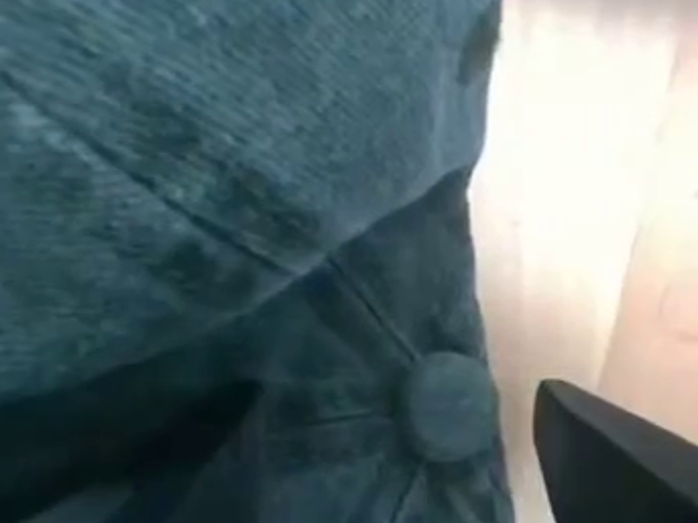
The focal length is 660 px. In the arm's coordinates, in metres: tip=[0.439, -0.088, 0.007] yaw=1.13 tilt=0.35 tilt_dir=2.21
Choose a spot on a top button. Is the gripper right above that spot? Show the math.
Top button: at (452, 399)
Going straight down, the gripper lands at: (390, 416)
Error right in the picture ≈ 0.010 m
Error up in the picture ≈ 0.002 m
Picture right, in the arm's axes = (cos(yaw), sin(yaw)) = (cos(1.13), sin(1.13)) = (0.427, 0.904)
Picture up, in the arm's axes = (-sin(yaw), cos(yaw)) = (-0.904, 0.427)
Move = error right × picture right + error up × picture up = 0.010 × (0.427, 0.904) + 0.002 × (-0.904, 0.427) = (0.002, 0.010) m
Goal = tip + move = (0.439, -0.088) + (0.002, 0.010) = (0.441, -0.078) m
Length of the move = √(0.002² + 0.010²) = 0.010 m
Lined up (within 0.02 m)? 0.010 < 0.02, so yes
